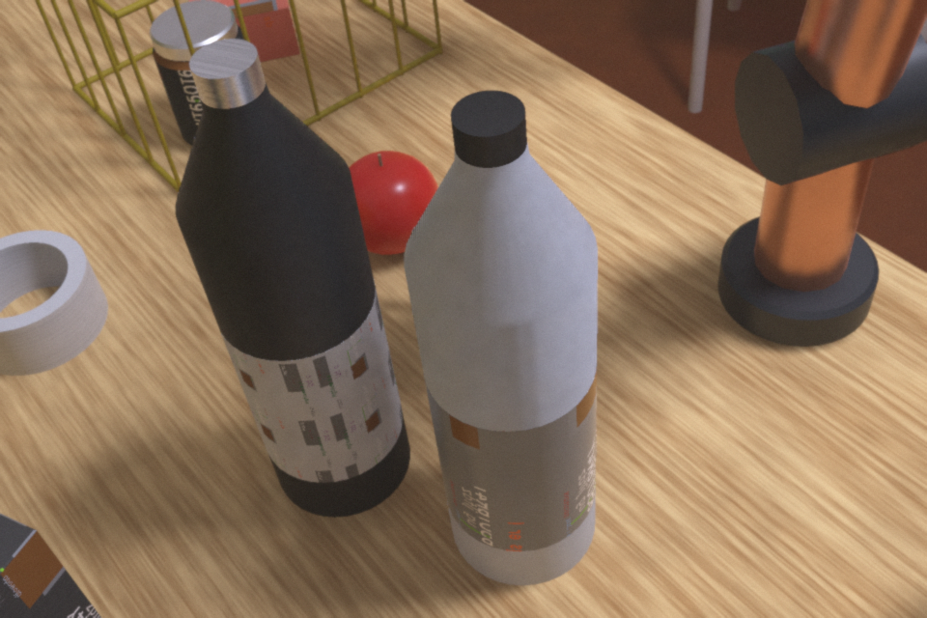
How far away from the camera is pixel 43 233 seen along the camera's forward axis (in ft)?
2.621

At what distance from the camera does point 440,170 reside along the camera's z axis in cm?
88.2

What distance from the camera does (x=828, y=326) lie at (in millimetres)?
706

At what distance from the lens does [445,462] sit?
22.31 inches

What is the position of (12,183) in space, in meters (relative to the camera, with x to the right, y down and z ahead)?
(-0.391, -0.108, 0.919)

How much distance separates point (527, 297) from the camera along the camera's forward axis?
0.449 metres

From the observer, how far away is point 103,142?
94.8cm

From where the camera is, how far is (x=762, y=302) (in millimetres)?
709

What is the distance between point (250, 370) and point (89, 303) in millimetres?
262

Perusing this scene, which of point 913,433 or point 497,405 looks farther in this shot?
point 913,433

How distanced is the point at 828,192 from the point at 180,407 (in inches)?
17.72

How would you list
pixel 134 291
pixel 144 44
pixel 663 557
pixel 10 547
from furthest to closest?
pixel 144 44
pixel 134 291
pixel 663 557
pixel 10 547

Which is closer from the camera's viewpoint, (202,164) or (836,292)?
(202,164)

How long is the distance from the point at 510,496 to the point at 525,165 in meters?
0.196

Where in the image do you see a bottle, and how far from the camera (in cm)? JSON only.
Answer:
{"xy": [508, 349], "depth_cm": 46.4}

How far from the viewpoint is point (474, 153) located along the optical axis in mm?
421

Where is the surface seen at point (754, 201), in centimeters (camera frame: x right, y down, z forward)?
(22.6, -8.4, 82.4)

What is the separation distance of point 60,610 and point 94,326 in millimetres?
312
